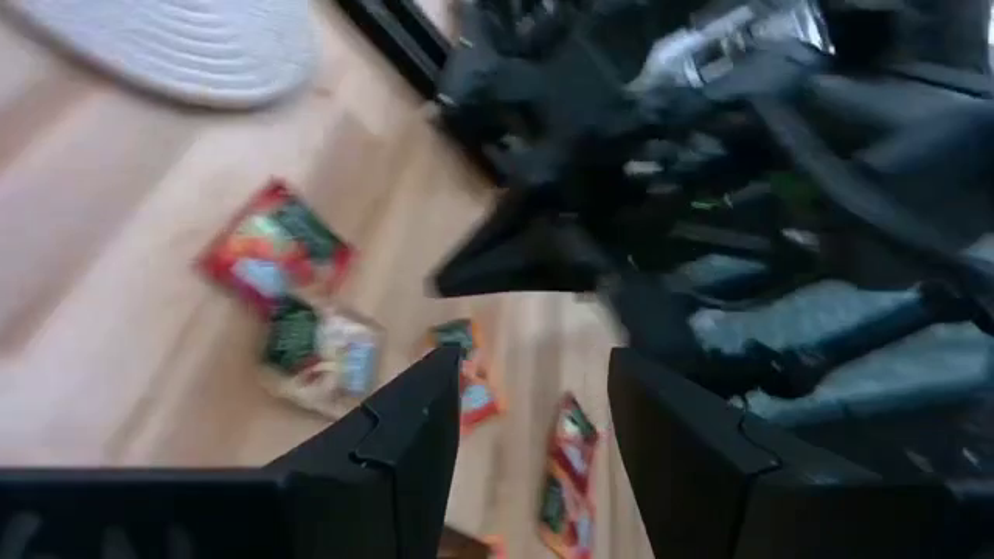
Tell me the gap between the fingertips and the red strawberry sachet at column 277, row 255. Roughly 0.217m.
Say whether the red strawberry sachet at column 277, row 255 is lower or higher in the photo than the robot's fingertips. Higher.
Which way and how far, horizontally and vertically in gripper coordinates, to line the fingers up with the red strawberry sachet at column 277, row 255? Left 0.134m and down 0.024m.
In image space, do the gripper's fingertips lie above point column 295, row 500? Yes.
